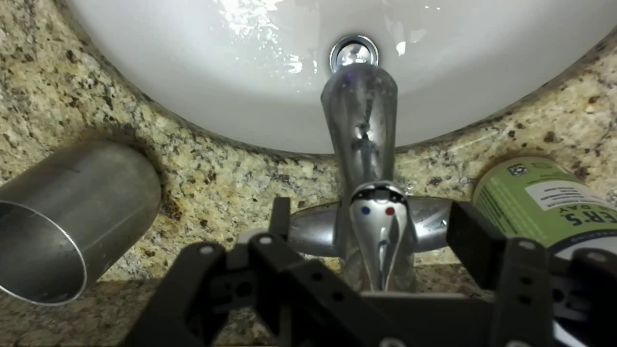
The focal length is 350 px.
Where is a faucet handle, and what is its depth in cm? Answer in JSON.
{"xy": [381, 233], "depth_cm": 17.7}
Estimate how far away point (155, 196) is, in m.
0.282
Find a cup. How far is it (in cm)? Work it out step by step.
Location: (103, 185)
Opposite edges: (26, 170), (110, 266)
Span in pixels = sqrt((110 - 26)**2 + (266 - 170)**2) = 128 px
Actual span ~ 8.1 cm
Depth = focal length * actual span / span in pixels = 350 * 8.1 / 128 = 22.1 cm
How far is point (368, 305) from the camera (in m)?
0.081
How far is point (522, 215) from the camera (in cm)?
20.2
